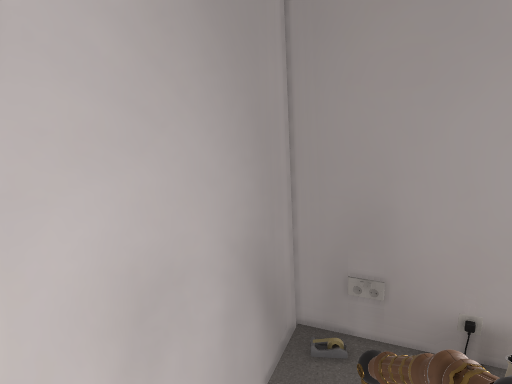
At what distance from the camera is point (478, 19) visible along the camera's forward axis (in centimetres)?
123.3

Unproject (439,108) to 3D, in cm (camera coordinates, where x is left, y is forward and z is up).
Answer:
(-60.2, 135.8, 27.4)

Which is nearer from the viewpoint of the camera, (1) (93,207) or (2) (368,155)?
(1) (93,207)

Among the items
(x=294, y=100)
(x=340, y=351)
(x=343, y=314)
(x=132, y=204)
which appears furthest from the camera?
(x=343, y=314)

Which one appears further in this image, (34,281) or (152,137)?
(152,137)

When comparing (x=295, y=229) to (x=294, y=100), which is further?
(x=295, y=229)

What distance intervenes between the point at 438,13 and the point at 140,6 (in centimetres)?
93.9

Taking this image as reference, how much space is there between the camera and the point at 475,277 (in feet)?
4.935

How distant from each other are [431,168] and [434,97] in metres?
0.243

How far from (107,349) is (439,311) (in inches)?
51.36

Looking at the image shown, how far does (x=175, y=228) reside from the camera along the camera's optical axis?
0.946m

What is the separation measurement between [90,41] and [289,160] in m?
1.046

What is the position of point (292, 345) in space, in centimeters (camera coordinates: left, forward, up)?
(-15.6, 177.3, -65.8)

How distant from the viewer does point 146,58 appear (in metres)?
0.805

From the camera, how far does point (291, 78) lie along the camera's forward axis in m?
1.522

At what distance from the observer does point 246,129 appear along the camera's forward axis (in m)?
1.248

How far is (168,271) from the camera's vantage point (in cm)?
93.5

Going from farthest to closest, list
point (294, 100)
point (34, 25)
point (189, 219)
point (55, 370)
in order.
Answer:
point (294, 100)
point (189, 219)
point (55, 370)
point (34, 25)

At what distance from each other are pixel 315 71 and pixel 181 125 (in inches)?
28.40

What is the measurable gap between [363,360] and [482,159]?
2.478ft

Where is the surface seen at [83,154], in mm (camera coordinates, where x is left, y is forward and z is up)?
(285, 683, 62)

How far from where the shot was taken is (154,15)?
32.14 inches

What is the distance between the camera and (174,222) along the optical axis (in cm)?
94.0
